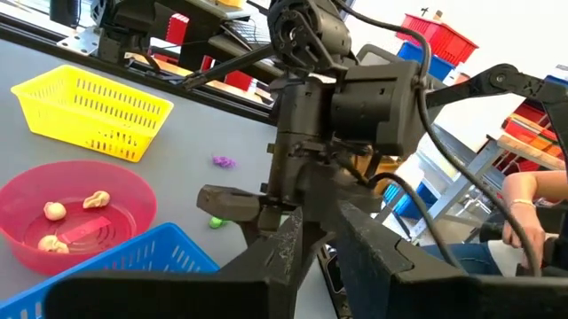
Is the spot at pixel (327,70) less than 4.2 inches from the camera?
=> No.
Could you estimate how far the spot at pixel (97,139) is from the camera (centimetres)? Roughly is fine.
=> 36 centimetres or so.
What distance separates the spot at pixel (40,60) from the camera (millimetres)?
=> Close to 482 millimetres.
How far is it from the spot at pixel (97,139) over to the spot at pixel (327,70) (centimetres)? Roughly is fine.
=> Around 30 centimetres.
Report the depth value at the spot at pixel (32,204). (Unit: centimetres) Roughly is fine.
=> 26 centimetres.
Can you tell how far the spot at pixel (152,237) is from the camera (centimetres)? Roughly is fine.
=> The camera is 25 centimetres from the spot at pixel (152,237).
